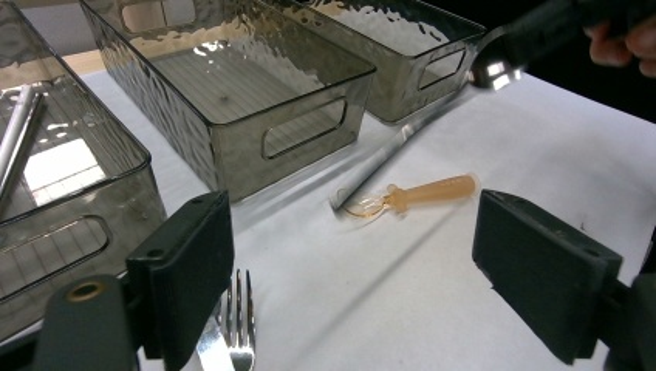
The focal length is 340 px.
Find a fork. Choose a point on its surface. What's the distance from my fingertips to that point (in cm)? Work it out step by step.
Where the fingertips would meet: at (356, 207), depth ≈ 11.4 cm
Fork: at (237, 334), depth ≈ 19.2 cm
Forward = object depth − fingertip depth = 19.2 − 11.4 = 7.8 cm
Right of the fingertips ≈ -6.1 cm
Down from the fingertips ≈ 7.8 cm
Distance = √(forward² + right² + down²) = √(7.8² + (-6.1)² + 7.8²) = 12.6 cm
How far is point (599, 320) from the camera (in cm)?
6.4
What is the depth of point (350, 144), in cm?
32.7
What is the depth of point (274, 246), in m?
0.238
